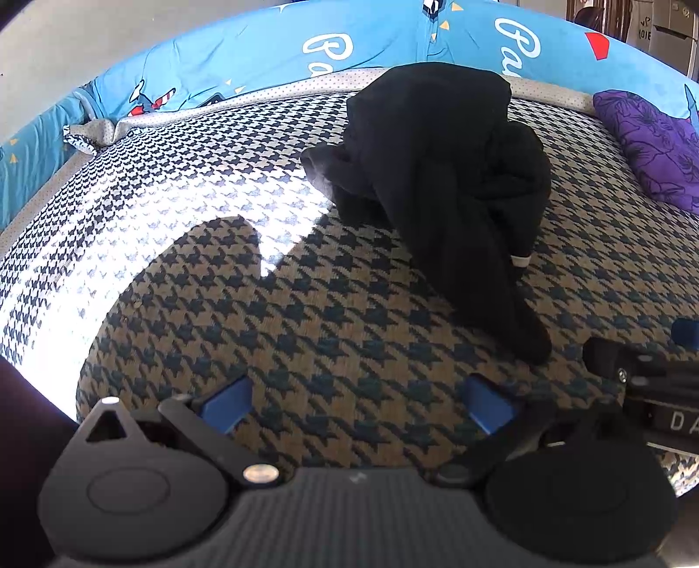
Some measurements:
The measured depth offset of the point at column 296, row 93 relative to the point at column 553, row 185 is 181 millimeters.
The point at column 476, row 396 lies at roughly 127 millimeters from the camera.
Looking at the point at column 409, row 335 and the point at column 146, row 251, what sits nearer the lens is the point at column 409, row 335.
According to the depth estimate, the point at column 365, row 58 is 413 millimeters from the camera.
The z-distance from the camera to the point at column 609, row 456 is 52 millimeters.
